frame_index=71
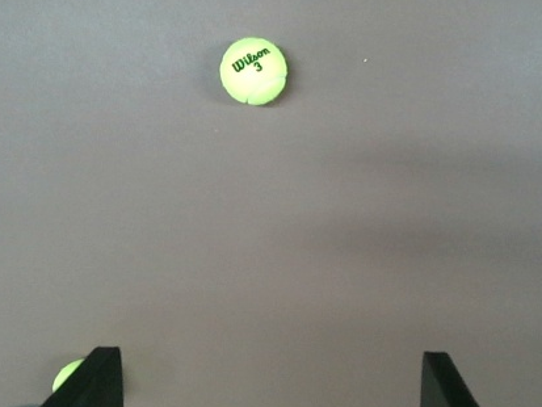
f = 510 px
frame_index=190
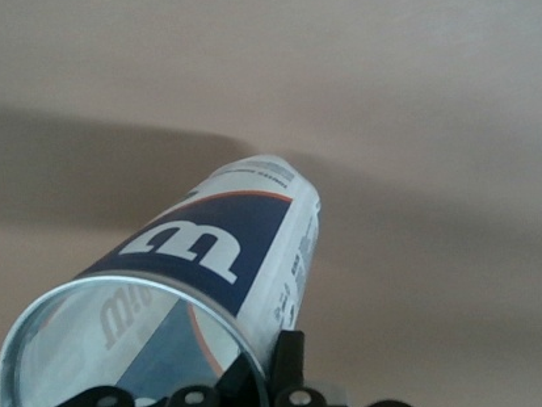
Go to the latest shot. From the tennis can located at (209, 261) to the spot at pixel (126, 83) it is 8 inches.
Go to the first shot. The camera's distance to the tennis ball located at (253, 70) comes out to 20 inches.
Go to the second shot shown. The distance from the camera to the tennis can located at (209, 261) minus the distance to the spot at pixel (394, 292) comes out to -10 inches.
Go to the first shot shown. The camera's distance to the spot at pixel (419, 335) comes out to 25 inches.
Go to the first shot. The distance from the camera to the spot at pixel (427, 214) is 23 inches.
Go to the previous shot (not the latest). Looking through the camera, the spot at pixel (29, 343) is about 25 inches away.
